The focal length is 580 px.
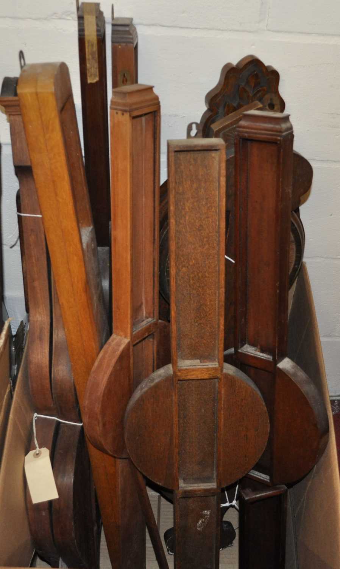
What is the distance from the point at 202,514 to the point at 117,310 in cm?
36

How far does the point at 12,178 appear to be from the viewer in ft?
4.04

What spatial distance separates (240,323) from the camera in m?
0.89

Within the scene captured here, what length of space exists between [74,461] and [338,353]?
0.74 meters

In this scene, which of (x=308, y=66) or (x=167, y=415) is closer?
(x=167, y=415)

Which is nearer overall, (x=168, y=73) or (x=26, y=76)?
(x=26, y=76)

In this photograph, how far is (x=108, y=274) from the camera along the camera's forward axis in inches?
43.2

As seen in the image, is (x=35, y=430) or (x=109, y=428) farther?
(x=35, y=430)

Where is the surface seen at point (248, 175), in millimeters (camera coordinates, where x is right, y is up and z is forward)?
(108, 148, 790)

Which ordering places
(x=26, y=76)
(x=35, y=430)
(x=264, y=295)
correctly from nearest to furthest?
(x=26, y=76)
(x=264, y=295)
(x=35, y=430)

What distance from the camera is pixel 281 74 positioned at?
3.68 feet

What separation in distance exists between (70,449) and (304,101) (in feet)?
2.62

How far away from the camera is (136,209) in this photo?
0.80 m

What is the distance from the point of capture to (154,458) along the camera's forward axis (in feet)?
2.89

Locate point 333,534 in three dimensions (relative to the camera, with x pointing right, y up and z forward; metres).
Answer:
(0.24, -0.37, 0.85)

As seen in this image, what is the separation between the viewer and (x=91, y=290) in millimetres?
848

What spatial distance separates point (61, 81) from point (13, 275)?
704 mm

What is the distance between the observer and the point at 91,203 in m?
1.08

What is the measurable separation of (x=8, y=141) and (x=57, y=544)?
786mm

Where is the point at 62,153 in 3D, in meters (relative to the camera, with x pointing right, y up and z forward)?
(-0.13, 0.16, 0.71)

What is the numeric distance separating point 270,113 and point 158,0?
45 centimetres

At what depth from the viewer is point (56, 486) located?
99 centimetres

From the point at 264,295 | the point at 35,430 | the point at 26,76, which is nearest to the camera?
the point at 26,76
